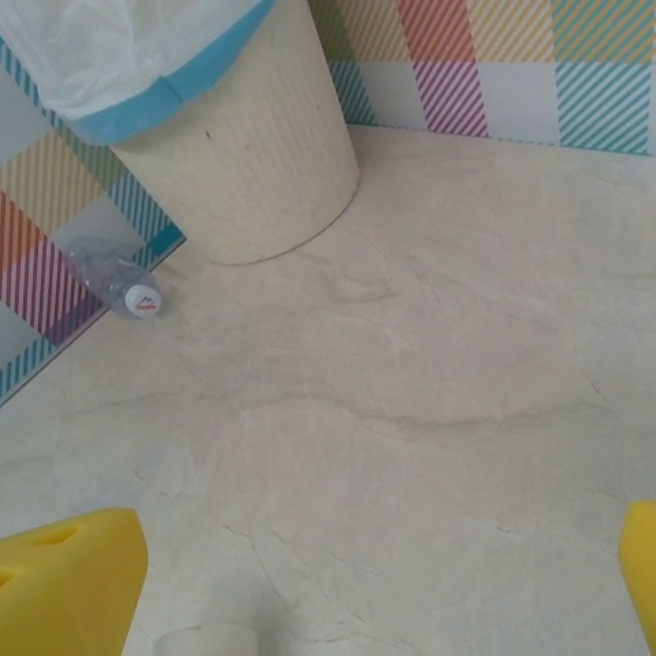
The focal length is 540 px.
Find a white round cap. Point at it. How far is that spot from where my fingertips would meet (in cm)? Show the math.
Where the fingertips would meet: at (379, 532), depth ≈ 9.3 cm
White round cap: at (141, 299), depth ≈ 57.6 cm
Forward = object depth − fingertip depth = 57.6 − 9.3 = 48.3 cm
Right of the fingertips ≈ -24.8 cm
Down from the fingertips ≈ -6.7 cm
Distance = √(forward² + right² + down²) = √(48.3² + (-24.8)² + (-6.7)²) = 54.7 cm
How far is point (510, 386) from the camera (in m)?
0.38
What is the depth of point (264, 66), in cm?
44.4
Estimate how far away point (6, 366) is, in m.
0.64
